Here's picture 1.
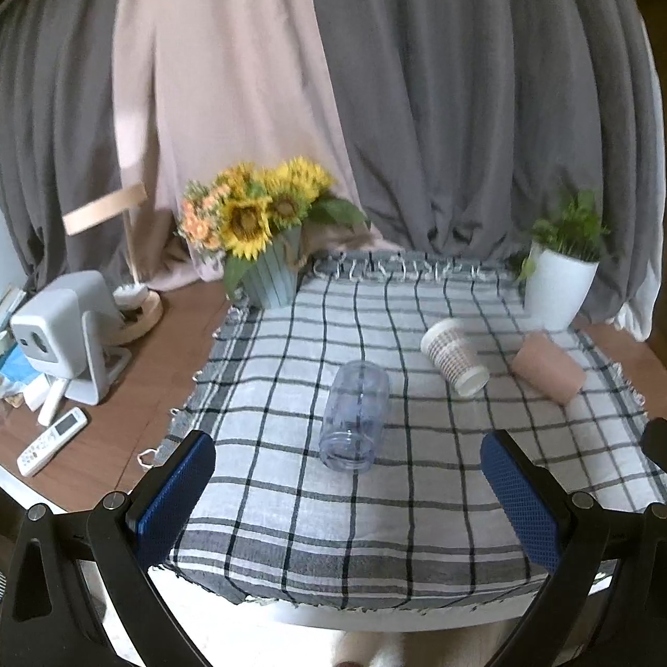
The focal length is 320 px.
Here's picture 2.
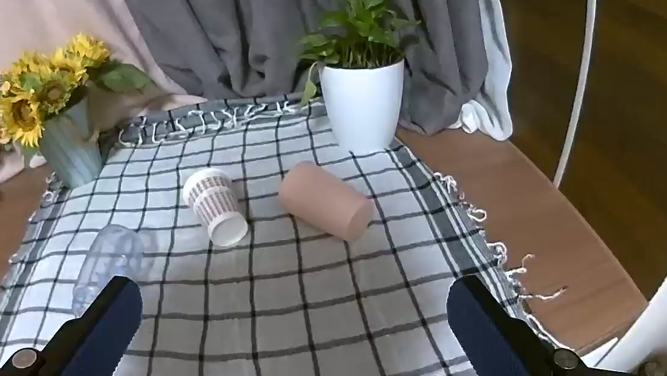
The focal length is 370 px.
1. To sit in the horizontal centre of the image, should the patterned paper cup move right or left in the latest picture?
Right.
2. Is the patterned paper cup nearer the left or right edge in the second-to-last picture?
Right.
